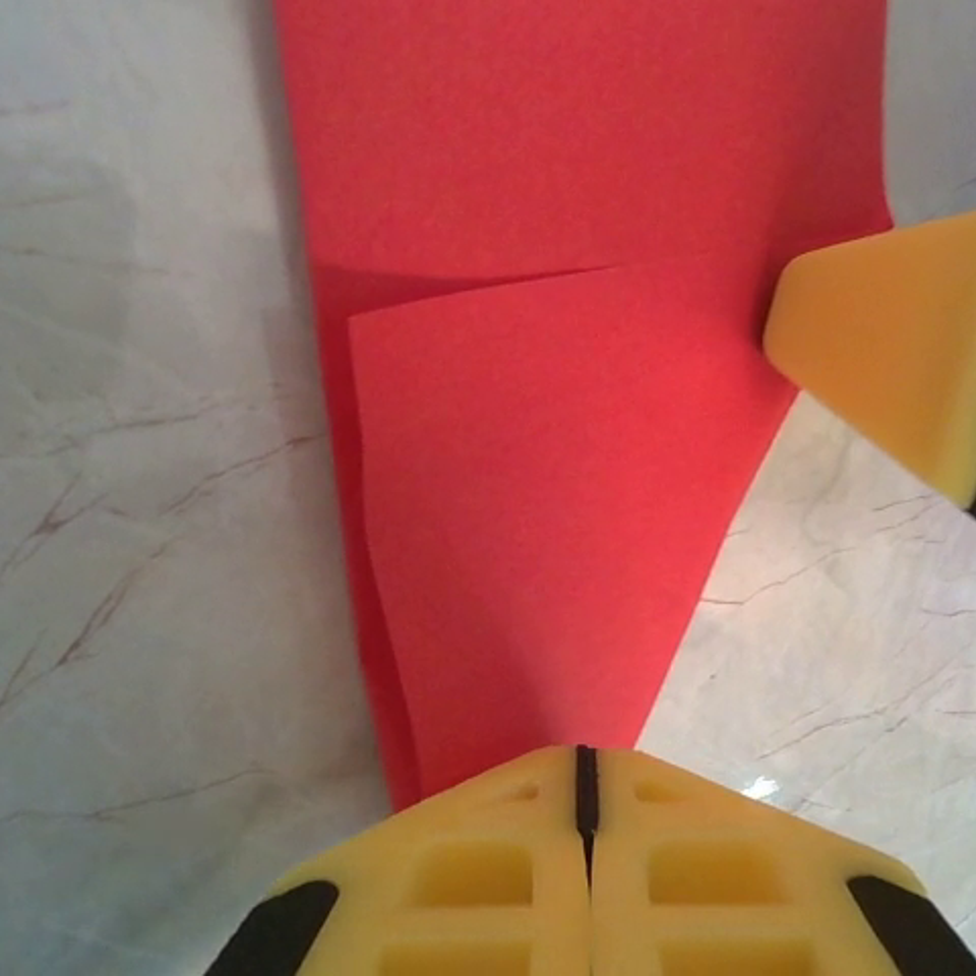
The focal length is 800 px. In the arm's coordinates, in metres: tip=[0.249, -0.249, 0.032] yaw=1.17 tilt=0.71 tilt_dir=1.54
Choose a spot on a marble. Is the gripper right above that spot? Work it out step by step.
Marble: at (157, 730)
Where the gripper would land: (515, 741)
Gap right in the picture ≈ -0.040 m
Gap up in the picture ≈ 0.016 m
Picture right, in the arm's axes = (cos(yaw), sin(yaw)) = (cos(1.17), sin(1.17)) = (0.390, 0.921)
Picture up, in the arm's axes = (-sin(yaw), cos(yaw)) = (-0.921, 0.390)
Move = gap right × picture right + gap up × picture up = -0.040 × (0.390, 0.921) + 0.016 × (-0.921, 0.390) = (-0.030, -0.031) m
Goal = tip + move = (0.249, -0.249) + (-0.030, -0.031) = (0.219, -0.280) m
Length of the move = √((-0.030)² + (-0.031)²) = 0.043 m
Lined up (within 0.02 m)? 0.043 ≥ 0.02, so no
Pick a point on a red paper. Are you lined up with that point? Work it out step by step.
Red paper: at (486, 143)
Where the gripper would land: (515, 741)
Gap right in the picture ≈ -0.003 m
Gap up in the picture ≈ 0.073 m
Picture right, in the arm's axes = (cos(yaw), sin(yaw)) = (cos(1.17), sin(1.17)) = (0.390, 0.921)
Picture up, in the arm's axes = (-sin(yaw), cos(yaw)) = (-0.921, 0.390)
Move = gap right × picture right + gap up × picture up = -0.003 × (0.390, 0.921) + 0.073 × (-0.921, 0.390) = (-0.068, 0.026) m
Goal = tip + move = (0.249, -0.249) + (-0.068, 0.026) = (0.181, -0.223) m
Length of the move = √((-0.068)² + 0.026²) = 0.073 m
Lined up (within 0.02 m)? 0.073 ≥ 0.02, so no
